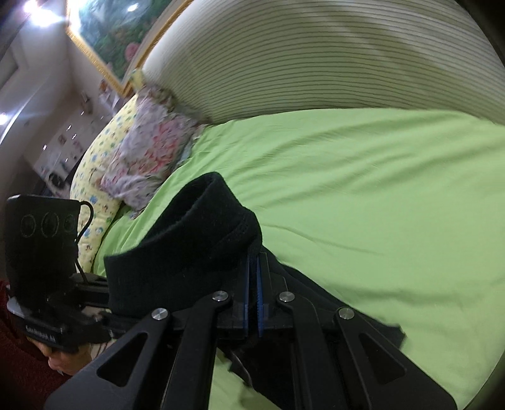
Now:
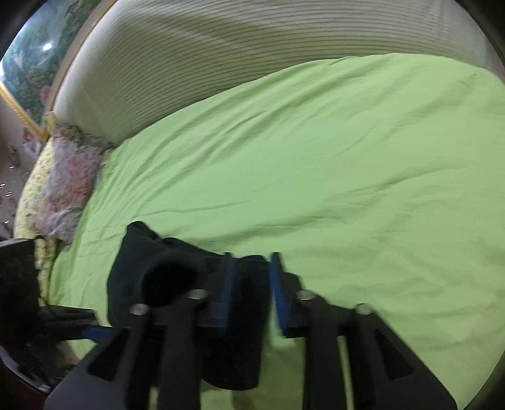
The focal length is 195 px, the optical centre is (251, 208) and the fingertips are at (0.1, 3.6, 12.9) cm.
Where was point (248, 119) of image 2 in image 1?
[397, 156]
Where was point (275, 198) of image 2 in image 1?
[419, 264]
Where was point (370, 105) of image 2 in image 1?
[500, 188]
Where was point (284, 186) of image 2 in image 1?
[429, 254]
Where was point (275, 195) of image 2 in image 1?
[420, 260]
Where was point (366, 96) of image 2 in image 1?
[498, 176]
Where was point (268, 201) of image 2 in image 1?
[413, 266]
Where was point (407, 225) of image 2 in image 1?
out of view
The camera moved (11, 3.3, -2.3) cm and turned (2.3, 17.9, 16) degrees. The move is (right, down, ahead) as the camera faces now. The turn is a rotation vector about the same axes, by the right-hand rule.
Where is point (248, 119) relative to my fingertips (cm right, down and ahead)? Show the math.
In image 1: (397, 156)
Lens distortion: too large to triangulate
Depth by eye ~ 28.2 cm
Right of the camera ~ -0.4 cm
Down from the camera ~ -14.1 cm
Offset = (right, down, depth) - fingertips = (-0.4, -14.1, 28.2) - (0.1, 3.6, 12.9) = (-0.5, -17.7, 15.3) cm
Between the fingers? no
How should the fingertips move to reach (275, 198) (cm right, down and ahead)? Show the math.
In image 1: (419, 264)
Lens distortion: too large to triangulate
Depth by eye ~ 21.2 cm
Right of the camera = (x - centre x) * depth / focal length = (275 - 251) * 21.2 / 195 = 2.6 cm
Down from the camera = (y - centre y) * depth / focal length = (198 - 208) * 21.2 / 195 = -1.1 cm
Offset = (right, down, depth) - fingertips = (2.6, -1.1, 21.2) - (0.1, 3.6, 12.9) = (2.5, -4.7, 8.3) cm
Between the fingers? no
